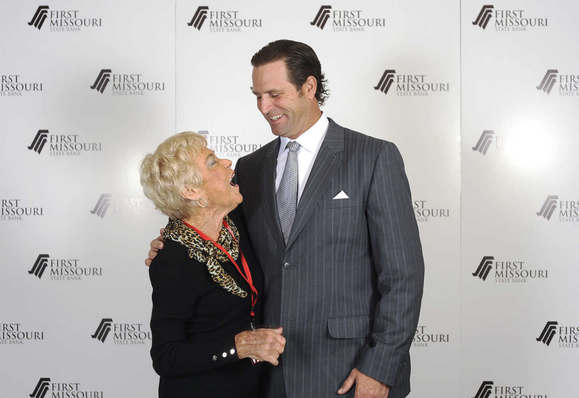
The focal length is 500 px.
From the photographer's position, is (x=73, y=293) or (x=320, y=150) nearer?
(x=320, y=150)

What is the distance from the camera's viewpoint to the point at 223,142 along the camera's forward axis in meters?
3.41

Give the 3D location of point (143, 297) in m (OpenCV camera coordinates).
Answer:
(-1.00, 0.67, 3.44)

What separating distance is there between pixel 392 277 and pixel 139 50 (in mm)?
2512

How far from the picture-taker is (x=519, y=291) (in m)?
3.35

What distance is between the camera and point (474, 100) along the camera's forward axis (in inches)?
132

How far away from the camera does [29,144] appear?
3.45 meters

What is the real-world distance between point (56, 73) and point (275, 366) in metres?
2.62

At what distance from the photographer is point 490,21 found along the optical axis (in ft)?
10.9

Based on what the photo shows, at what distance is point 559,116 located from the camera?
3350 millimetres

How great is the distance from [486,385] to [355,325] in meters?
2.03

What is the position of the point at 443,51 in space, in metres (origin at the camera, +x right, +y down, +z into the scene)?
(1.02, -0.98, 3.34)

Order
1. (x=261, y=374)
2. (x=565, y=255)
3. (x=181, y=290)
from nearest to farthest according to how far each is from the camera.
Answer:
1. (x=181, y=290)
2. (x=261, y=374)
3. (x=565, y=255)

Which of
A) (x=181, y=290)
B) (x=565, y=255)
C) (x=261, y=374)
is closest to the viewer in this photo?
(x=181, y=290)

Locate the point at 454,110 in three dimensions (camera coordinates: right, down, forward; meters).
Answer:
(1.10, -0.59, 3.34)

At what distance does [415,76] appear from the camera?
11.0 ft

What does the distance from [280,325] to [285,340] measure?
0.42 feet

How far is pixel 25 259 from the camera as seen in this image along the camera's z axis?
3.45 meters

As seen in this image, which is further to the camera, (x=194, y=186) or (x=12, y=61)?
(x=12, y=61)

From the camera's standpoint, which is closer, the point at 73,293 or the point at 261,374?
the point at 261,374

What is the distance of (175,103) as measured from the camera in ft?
11.2

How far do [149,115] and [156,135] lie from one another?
0.47 ft

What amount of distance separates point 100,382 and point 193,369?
86.4 inches
